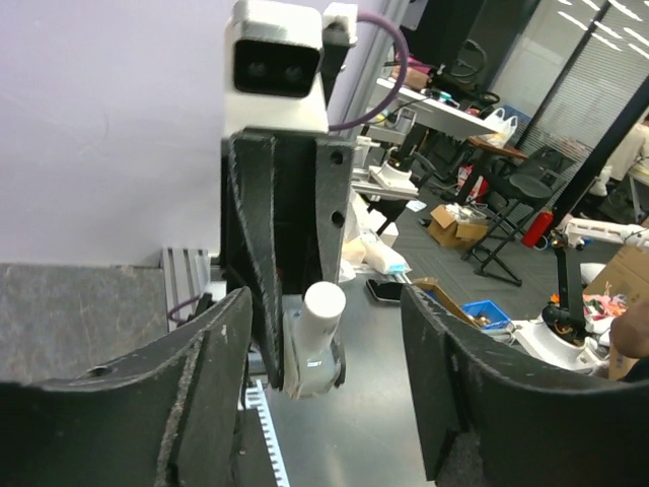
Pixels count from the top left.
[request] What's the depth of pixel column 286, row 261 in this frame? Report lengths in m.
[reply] 0.231m.
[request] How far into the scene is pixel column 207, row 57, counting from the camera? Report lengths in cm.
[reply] 62.1cm.
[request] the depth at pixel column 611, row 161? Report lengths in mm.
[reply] 4537mm.
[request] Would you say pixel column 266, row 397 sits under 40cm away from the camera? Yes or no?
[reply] No.
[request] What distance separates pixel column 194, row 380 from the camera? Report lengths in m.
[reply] 0.084m.
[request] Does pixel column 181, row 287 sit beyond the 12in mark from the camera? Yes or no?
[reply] Yes.
